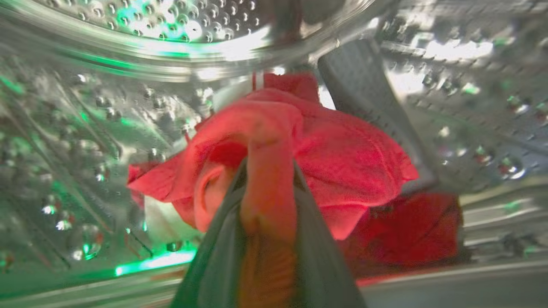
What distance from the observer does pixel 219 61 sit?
11.37 inches

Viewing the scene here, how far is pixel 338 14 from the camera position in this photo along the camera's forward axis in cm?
27.4

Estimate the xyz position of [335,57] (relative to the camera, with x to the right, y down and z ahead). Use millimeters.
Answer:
(80, -113, 259)

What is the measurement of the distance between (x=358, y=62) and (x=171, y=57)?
0.233 meters

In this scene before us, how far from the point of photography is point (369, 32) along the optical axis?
257 mm

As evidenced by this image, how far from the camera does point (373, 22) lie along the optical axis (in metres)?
0.256

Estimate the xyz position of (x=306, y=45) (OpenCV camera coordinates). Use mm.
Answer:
(50, -148, 300)

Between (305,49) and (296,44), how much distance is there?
0.54 inches

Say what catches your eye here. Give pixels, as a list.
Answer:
- red clothes [342, 154]

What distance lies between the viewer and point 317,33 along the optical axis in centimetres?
29.2

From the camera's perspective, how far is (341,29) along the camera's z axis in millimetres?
279

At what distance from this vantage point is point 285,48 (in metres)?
0.303

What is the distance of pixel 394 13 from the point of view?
241 millimetres
